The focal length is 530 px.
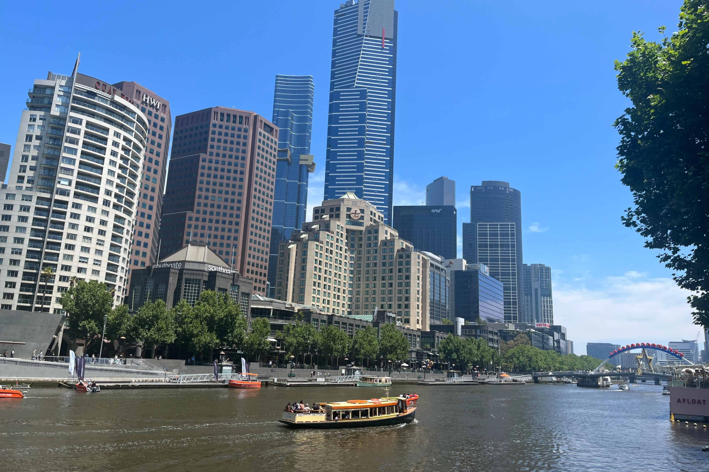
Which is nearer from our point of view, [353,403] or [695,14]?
[695,14]

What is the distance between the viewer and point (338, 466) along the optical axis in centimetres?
4288

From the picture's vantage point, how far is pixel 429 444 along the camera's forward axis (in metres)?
54.8

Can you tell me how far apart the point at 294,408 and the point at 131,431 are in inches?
688

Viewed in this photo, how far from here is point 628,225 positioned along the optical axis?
5444 centimetres

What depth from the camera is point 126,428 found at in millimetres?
51469

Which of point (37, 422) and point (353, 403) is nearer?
point (37, 422)

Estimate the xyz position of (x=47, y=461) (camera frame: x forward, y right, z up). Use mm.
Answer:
(38438, -22234, -16397)

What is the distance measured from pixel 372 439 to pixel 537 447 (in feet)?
57.2

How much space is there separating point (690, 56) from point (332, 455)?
152 ft

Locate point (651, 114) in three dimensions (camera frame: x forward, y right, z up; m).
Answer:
(50.81, 28.44, 11.63)

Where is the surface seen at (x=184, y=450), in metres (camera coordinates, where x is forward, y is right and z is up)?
(44.75, -14.38, -18.16)

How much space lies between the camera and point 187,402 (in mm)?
75438

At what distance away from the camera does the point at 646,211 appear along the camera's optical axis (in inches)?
2074

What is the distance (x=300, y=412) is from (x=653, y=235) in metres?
41.9

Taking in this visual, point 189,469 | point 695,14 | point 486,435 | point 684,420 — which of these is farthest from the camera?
point 684,420

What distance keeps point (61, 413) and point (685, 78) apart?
6933cm

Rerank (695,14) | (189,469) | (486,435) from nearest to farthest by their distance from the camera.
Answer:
1. (189,469)
2. (695,14)
3. (486,435)

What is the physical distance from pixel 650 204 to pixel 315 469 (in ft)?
132

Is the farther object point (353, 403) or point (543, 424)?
point (543, 424)

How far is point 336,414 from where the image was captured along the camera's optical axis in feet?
200

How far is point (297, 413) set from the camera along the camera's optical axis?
59.1 m

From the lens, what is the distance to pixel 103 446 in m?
43.9
